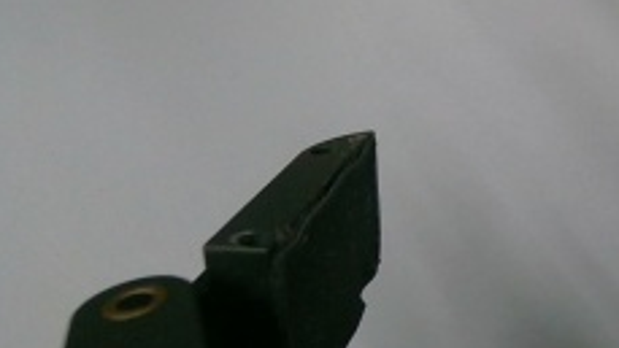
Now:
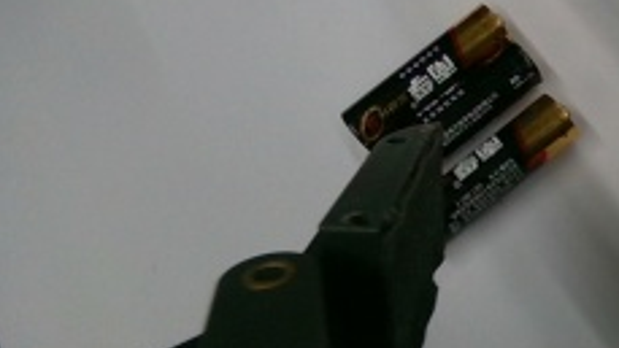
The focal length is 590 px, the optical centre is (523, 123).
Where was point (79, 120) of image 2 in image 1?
out of view
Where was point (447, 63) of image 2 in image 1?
out of view
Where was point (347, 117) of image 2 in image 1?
out of view
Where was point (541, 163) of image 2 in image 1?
out of view
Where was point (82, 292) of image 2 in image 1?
out of view
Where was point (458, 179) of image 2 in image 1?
out of view
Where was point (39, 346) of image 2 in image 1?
out of view
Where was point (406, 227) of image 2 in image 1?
on the gripper
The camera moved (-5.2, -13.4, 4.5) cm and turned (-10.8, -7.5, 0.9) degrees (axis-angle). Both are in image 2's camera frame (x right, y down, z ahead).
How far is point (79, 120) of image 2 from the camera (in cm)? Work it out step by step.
Same point in image 1: out of view, so can't triangulate
Depth by eye ≈ 18.5 cm
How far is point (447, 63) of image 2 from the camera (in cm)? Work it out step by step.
Same point in image 1: out of view, so can't triangulate
Depth by eye ≈ 15.4 cm
